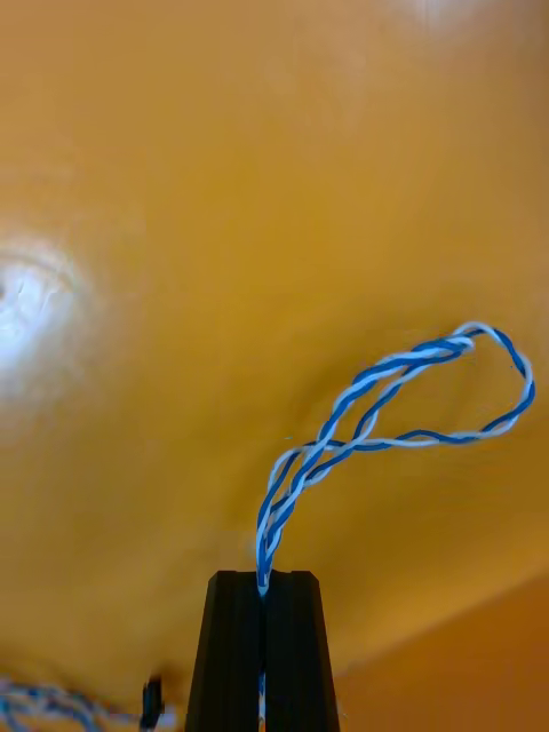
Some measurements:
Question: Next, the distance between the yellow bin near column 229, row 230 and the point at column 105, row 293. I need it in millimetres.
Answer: about 30 millimetres

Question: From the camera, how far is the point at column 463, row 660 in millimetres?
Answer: about 122 millimetres

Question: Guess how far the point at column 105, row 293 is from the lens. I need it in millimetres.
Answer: about 97 millimetres

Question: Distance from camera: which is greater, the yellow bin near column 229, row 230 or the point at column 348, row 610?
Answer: the point at column 348, row 610

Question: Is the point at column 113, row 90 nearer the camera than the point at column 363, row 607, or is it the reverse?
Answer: the point at column 113, row 90

